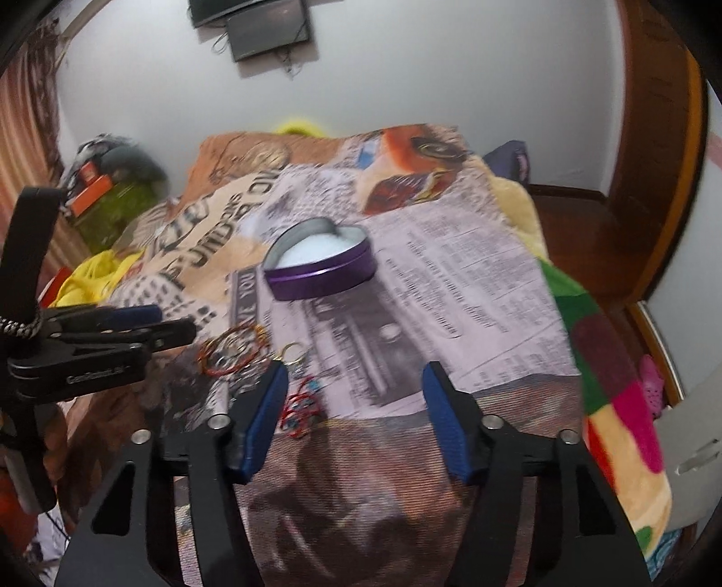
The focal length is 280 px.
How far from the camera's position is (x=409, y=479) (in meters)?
0.114

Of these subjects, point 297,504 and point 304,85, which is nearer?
point 297,504

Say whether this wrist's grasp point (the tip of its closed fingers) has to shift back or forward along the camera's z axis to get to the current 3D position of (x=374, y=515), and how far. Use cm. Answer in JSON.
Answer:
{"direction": "back", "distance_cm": 2.7}

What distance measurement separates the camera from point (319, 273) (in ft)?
0.743

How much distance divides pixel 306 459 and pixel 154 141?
1906 mm

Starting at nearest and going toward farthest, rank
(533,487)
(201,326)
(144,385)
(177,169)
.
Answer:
(533,487), (144,385), (201,326), (177,169)

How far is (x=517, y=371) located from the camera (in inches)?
5.70

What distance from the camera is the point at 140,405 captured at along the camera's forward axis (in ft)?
0.467

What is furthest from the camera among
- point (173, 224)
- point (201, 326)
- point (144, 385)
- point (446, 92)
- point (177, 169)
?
point (177, 169)

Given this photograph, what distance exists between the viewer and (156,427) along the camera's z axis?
0.446ft

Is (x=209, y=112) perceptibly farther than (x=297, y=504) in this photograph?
Yes

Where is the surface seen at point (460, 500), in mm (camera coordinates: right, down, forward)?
(53, 98, 102)

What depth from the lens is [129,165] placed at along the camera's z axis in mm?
1107

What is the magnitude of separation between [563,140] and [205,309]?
194.6 centimetres

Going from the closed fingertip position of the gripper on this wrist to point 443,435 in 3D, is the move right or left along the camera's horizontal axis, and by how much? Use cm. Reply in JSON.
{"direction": "right", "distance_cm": 2.9}

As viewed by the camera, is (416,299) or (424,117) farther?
(424,117)

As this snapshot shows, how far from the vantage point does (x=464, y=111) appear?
1.127 meters

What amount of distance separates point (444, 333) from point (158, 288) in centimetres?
28.0

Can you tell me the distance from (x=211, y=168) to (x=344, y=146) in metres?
0.375

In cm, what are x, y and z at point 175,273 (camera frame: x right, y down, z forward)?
(-19.4, -2.8, 26.1)

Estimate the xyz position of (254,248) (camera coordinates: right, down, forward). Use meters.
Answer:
(-0.119, -0.062, 0.325)

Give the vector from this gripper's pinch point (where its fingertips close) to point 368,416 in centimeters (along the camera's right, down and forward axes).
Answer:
(0.8, 2.8, 1.5)

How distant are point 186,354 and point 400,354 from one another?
0.167 meters

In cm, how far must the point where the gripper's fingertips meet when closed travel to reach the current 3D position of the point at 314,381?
5.1

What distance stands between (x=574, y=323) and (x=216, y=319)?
316mm

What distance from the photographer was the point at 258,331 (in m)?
0.216

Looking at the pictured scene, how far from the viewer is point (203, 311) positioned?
245mm
